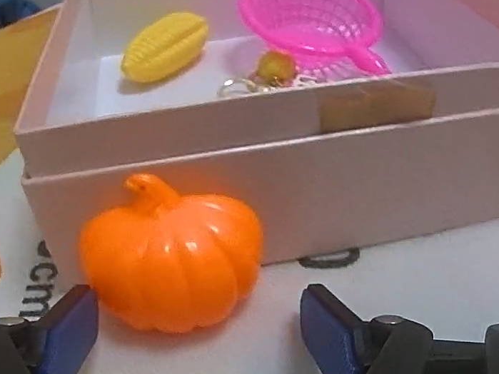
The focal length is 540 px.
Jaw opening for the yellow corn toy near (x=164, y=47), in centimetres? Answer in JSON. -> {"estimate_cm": 3.3}
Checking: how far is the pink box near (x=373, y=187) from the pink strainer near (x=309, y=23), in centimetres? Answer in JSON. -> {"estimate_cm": 16.6}
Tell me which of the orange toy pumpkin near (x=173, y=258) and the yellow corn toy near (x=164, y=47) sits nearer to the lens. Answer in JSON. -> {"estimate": "orange toy pumpkin"}
